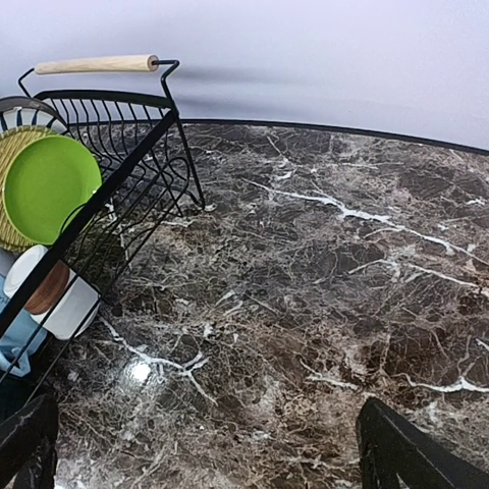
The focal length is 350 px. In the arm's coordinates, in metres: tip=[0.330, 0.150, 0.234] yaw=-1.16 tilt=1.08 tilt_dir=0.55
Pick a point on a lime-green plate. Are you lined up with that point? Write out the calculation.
Lime-green plate: pixel (52, 178)
Going straight down, the gripper lands at: (274, 446)
Offset right in the image: about -0.258 m
Offset up in the image: about 0.317 m
Image right, in the arm's axes = (cos(yaw), sin(yaw)) = (cos(-1.16), sin(-1.16)) = (0.399, -0.917)
Image up, in the arm's axes = (-sin(yaw), cos(yaw)) = (0.917, 0.399)
Move = offset right * image right + offset up * image up = -0.258 * (0.399, -0.917) + 0.317 * (0.917, 0.399) = (0.188, 0.363) m
New position = tip + move = (0.330, 0.150) + (0.188, 0.363) = (0.518, 0.513) m
Length of the move = sqrt(0.188^2 + 0.363^2) = 0.409 m
Lined up (within 0.02 m)? 0.409 >= 0.02, so no
